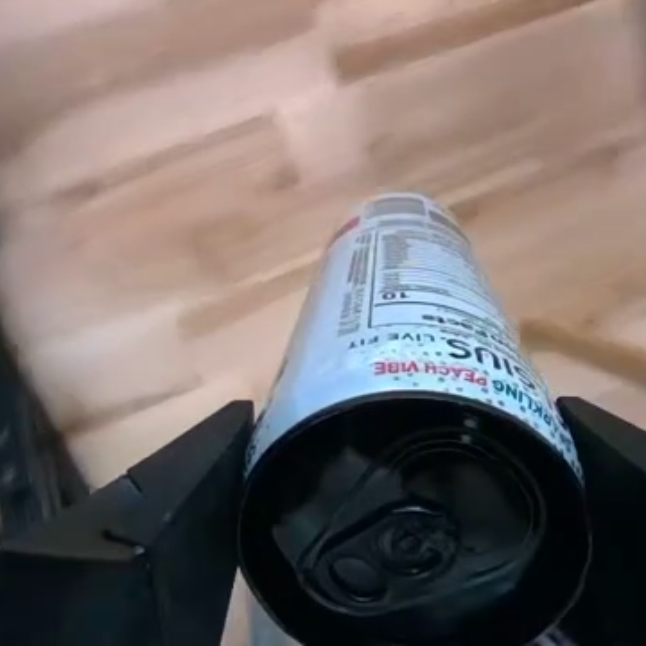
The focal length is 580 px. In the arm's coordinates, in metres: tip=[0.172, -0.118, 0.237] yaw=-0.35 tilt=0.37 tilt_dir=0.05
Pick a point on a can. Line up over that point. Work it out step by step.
Can: at (413, 541)
Spot straight below the gripper: (405, 428)
Error right in the image ≈ -0.011 m
Error up in the image ≈ -0.006 m
Image right, in the arm's axes = (cos(yaw), sin(yaw)) = (cos(-0.35), sin(-0.35)) = (0.939, -0.343)
Image up, in the arm's axes = (-sin(yaw), cos(yaw)) = (0.343, 0.939)
Move = error right × image right + error up × image up = -0.011 × (0.939, -0.343) + (-0.006) × (0.343, 0.939) = (-0.012, -0.002) m
New position = tip + move = (0.172, -0.118) + (-0.012, -0.002) = (0.160, -0.120) m
Distance to move = √((-0.012)² + (-0.002)²) = 0.012 m
Lined up to begin with (within 0.02 m)? 0.012 < 0.02, so yes
